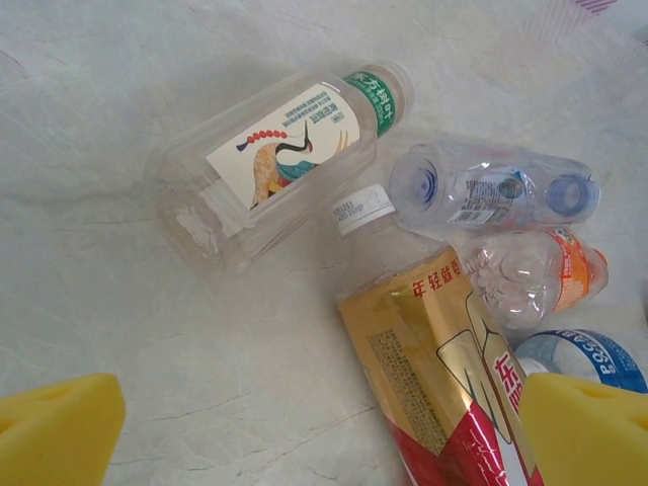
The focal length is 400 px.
Straight-line distance, the spot at (298, 118) to the red-and-gold bottle at (446, 375): 12.7 cm.
The camera's distance to the red-and-gold bottle at (446, 375) comes out to 17.1 cm.
The spot at (392, 224) has a depth from the camera of 19.9 cm.
